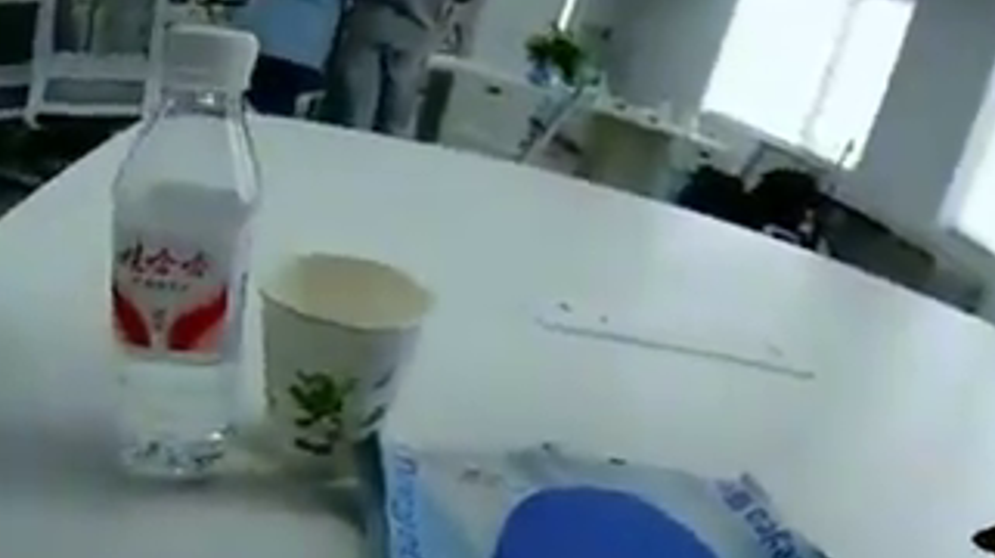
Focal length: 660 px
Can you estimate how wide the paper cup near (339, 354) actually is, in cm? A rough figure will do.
Looks like 6 centimetres.
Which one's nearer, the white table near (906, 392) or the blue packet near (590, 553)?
Should be the blue packet.
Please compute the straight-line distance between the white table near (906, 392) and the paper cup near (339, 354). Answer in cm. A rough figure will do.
Looks like 66 centimetres.
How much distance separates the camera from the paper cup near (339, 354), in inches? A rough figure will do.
Around 10 inches.
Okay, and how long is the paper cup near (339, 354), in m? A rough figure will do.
Probably 0.09 metres.
